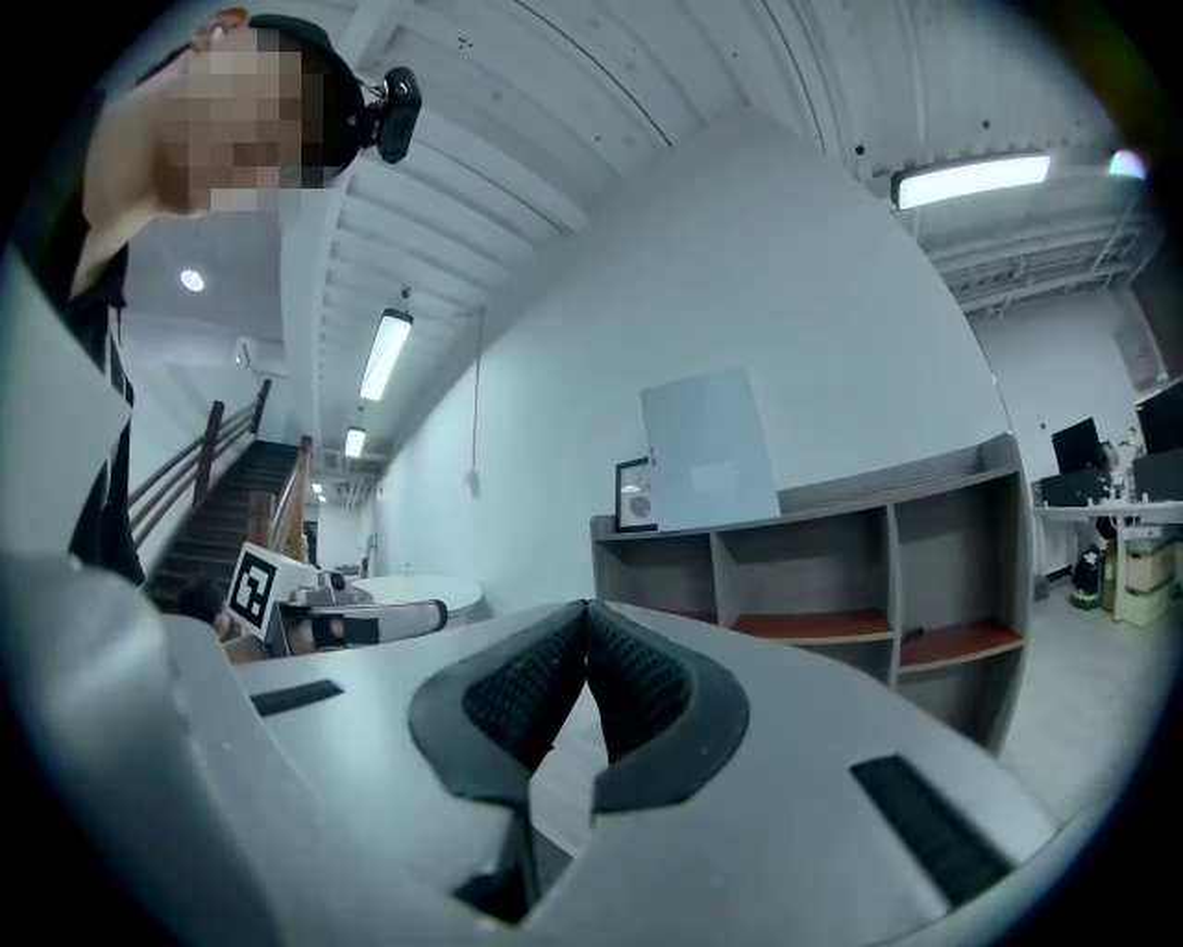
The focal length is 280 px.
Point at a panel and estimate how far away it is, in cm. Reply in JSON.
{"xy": [707, 450], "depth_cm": 54.7}
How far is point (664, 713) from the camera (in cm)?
6.4
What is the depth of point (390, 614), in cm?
15.1
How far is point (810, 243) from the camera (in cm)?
49.5
